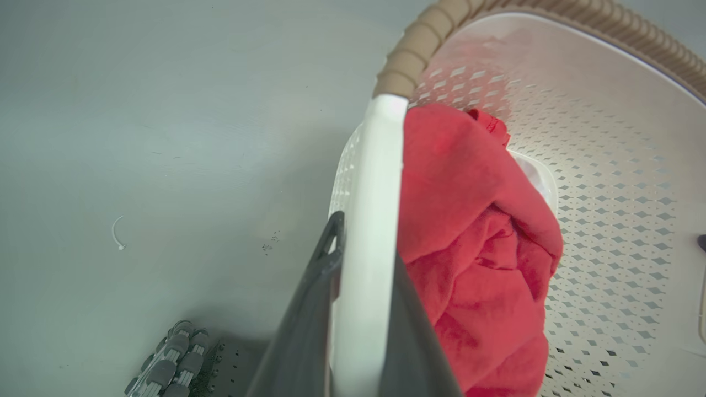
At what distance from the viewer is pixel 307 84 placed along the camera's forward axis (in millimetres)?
374

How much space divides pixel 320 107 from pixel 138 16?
23.3 cm

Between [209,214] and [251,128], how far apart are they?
0.13m

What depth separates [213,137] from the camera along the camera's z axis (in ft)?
1.12

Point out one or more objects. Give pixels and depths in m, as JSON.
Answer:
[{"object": "laundry basket", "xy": [607, 166], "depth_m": 0.213}]

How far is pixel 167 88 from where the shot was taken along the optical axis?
314 millimetres

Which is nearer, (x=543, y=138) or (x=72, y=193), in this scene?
(x=543, y=138)

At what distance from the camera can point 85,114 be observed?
0.30 metres

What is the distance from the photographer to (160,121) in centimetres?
31.8

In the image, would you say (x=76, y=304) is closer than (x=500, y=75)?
No

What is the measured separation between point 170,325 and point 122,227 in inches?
5.83

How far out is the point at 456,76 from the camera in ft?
0.46

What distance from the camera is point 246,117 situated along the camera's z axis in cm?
35.1

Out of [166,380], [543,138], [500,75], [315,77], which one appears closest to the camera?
[500,75]

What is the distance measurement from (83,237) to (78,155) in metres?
0.10

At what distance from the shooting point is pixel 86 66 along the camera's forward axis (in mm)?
282

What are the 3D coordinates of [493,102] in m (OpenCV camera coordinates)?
(0.092, -0.072, 0.176)

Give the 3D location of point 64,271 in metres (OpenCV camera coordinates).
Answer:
(-0.353, 0.073, 0.306)
